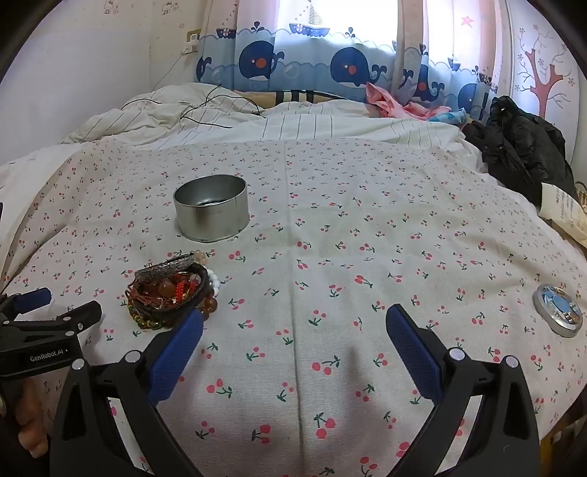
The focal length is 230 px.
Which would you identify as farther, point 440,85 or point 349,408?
point 440,85

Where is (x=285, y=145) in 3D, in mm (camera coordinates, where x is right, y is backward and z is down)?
(-21, -525, -249)

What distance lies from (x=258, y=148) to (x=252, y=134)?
17.4cm

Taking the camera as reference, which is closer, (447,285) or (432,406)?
(432,406)

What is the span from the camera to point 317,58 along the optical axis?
0.837m

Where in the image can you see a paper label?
(563, 210)

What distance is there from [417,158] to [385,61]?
78.1 cm

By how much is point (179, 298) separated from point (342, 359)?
0.443 ft

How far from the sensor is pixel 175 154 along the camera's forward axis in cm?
51.4

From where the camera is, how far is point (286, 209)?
304 millimetres

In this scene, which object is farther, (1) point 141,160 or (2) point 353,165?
(1) point 141,160

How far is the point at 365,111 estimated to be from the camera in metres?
0.883

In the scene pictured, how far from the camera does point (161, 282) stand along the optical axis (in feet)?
0.581

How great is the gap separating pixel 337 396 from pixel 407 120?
0.948 meters

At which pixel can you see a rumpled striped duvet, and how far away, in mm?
[220, 117], 781 mm

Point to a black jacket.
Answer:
(525, 146)

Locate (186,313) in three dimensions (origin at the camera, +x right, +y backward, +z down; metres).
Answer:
(-0.053, -0.099, 0.034)

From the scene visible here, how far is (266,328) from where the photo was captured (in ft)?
0.515

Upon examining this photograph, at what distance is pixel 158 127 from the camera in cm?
69.8

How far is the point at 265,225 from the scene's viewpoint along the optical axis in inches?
11.18
